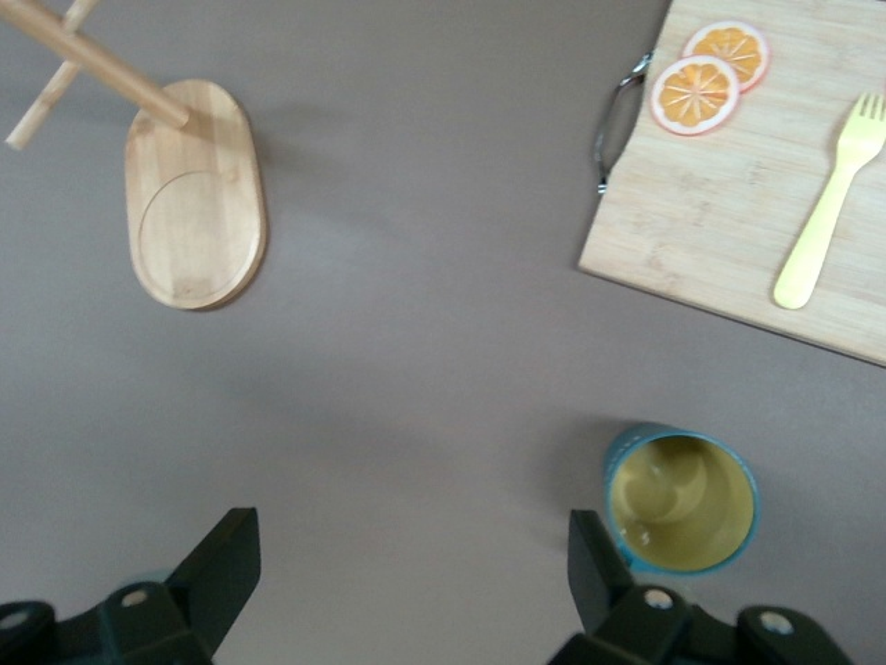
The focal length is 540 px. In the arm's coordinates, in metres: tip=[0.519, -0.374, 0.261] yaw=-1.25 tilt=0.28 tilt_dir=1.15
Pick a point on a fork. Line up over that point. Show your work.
Fork: pixel (828, 200)
Where the gripper would land: (506, 448)
Error right in the picture ≈ 0.232 m
Error up in the picture ≈ 0.171 m
Picture right, in the arm's axes = (cos(yaw), sin(yaw)) = (cos(-1.25), sin(-1.25)) = (0.315, -0.949)
Picture up, in the arm's axes = (-sin(yaw), cos(yaw)) = (0.949, 0.315)
Move = error right × picture right + error up × picture up = 0.232 × (0.315, -0.949) + 0.171 × (0.949, 0.315) = (0.235, -0.166) m
Goal = tip + move = (0.519, -0.374) + (0.235, -0.166) = (0.754, -0.540) m
Length of the move = √(0.235² + (-0.166)²) = 0.288 m
Lined up before moving (within 0.02 m)? 0.288 ≥ 0.02, so no
